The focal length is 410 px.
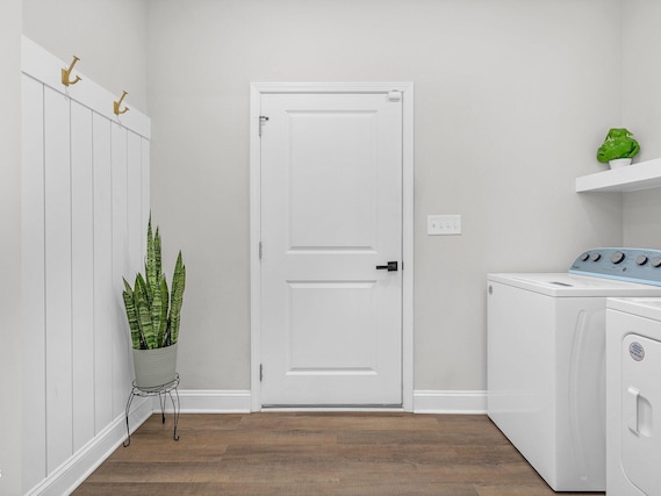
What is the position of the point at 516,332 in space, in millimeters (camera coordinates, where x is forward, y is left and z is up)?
(1979, -897, -409)

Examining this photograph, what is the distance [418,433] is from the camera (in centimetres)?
216

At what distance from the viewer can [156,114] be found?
8.00 feet

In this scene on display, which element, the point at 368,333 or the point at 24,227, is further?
the point at 368,333

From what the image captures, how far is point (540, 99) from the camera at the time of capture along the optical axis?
2.43 metres

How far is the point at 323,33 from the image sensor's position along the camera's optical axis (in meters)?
2.42

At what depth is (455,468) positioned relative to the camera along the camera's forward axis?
1.83 meters

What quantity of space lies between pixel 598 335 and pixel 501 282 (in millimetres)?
592

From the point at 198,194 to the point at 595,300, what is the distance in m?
2.08

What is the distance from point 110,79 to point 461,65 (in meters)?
1.91

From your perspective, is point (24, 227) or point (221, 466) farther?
point (221, 466)

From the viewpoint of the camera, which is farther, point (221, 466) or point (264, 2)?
point (264, 2)

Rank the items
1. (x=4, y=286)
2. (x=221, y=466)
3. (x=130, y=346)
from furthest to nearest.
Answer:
(x=130, y=346) → (x=221, y=466) → (x=4, y=286)

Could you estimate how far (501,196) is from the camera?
2.43 m

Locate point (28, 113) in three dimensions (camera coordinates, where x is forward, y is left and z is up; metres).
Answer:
(1.42, 1.03, 0.46)

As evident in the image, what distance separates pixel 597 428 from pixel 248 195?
2034 mm

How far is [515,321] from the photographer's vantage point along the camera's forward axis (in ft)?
6.54

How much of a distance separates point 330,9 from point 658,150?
1960 mm

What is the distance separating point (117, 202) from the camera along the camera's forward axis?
205 cm

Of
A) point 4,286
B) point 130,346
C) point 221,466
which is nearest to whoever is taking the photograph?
point 4,286

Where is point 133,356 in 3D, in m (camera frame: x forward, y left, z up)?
(2.11, 1.00, -0.55)

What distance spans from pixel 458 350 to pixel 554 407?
806 mm

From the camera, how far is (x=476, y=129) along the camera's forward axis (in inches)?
95.9
